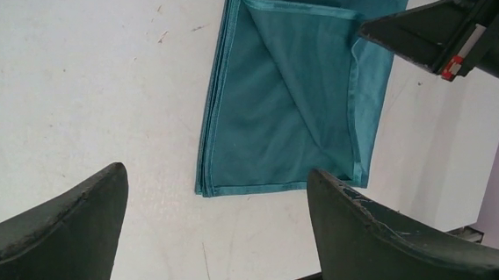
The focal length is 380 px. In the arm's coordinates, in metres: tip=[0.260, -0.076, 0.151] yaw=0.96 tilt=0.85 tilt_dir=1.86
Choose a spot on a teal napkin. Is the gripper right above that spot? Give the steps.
Teal napkin: at (298, 82)
Going straight down, the gripper lands at: (98, 115)
Offset right in the image ≈ 0.197 m
Offset up in the image ≈ 0.007 m
Image right, in the arm's axes = (cos(yaw), sin(yaw)) = (cos(0.96), sin(0.96)) = (0.574, 0.819)
Image up, in the arm's axes = (-sin(yaw), cos(yaw)) = (-0.819, 0.574)
Move = offset right · image right + offset up · image up = 0.197 · (0.574, 0.819) + 0.007 · (-0.819, 0.574) = (0.107, 0.165) m
Target = tip + move = (0.260, -0.076) + (0.107, 0.165) = (0.367, 0.089) m
Length of the move = √(0.107² + 0.165²) = 0.197 m
Lined up (within 0.02 m)? 0.197 ≥ 0.02, so no
